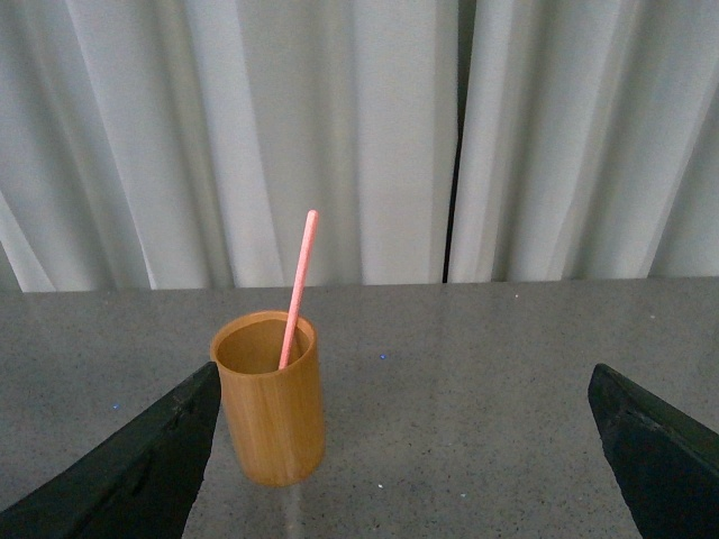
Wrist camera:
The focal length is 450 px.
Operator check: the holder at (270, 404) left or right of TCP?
Left.

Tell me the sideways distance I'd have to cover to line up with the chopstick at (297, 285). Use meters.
Left 0.059 m.

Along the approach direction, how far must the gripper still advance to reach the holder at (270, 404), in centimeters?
15.6 cm.

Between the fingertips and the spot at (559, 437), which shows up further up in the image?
The fingertips.

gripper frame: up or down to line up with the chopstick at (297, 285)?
Down.

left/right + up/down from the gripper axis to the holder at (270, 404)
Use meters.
Left 0.073 m, down 0.172 m.

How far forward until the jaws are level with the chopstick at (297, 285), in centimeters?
23.1 cm.

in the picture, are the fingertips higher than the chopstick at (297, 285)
No.

